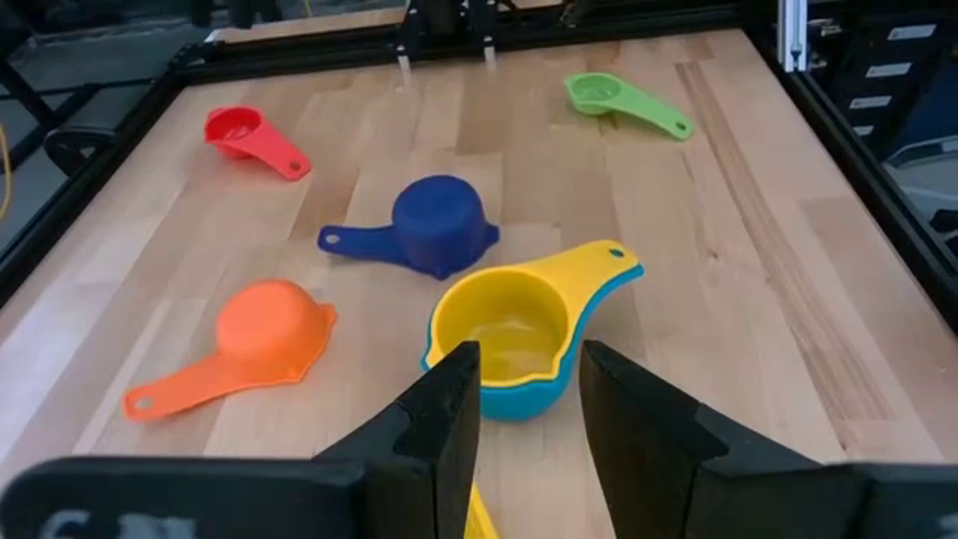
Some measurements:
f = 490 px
Prompt: If the orange cup @ column 274, row 324 were moved to exactly where the small green plastic measuring cup @ column 603, row 95 is, would it look smaller in the photo?
A. no
B. yes
Response: B

Prompt: For 'the gripper does not have the orange cup @ column 274, row 324 on its ___ side' to be accurate in the camera view, which word goes in the blank, right or left?
A. right
B. left
Response: A

Prompt: If the frame stays fixed, which way must the picture move to put the orange cup @ column 274, row 324 in the centre, left or right?
A. right
B. left
Response: A

Prompt: To slide the dark blue cup @ column 440, row 234 toward the small green plastic measuring cup @ column 603, row 95, which way should I push it, right or left, from the camera's view?
A. right
B. left
Response: A

Prompt: Shifting my gaze from the dark blue cup @ column 440, row 234 to the small green plastic measuring cup @ column 603, row 95 in this shot, do my eyes move left or right?
A. left
B. right
Response: B

